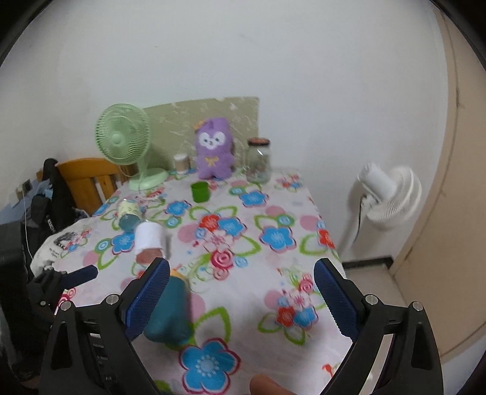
> Give your best guess for how wide the bottle at (257, 158) is.
(a) 8.1 centimeters (b) 17.2 centimeters
(a) 8.1 centimeters
> Measure longest side of the bottle at (257, 158).
(a) 4.0 centimeters (b) 15.0 centimeters (c) 7.8 centimeters
(b) 15.0 centimeters
> What distance separates the white fan at (395, 192) from the camera?
(a) 52.2 centimeters (b) 25.8 centimeters (c) 214.0 centimeters (d) 105.7 centimeters
(a) 52.2 centimeters
> need distance the green desk fan at (122, 131) to the bottle at (257, 158)
(a) 44.4 centimeters (b) 11.4 centimeters (c) 22.5 centimeters
(a) 44.4 centimeters
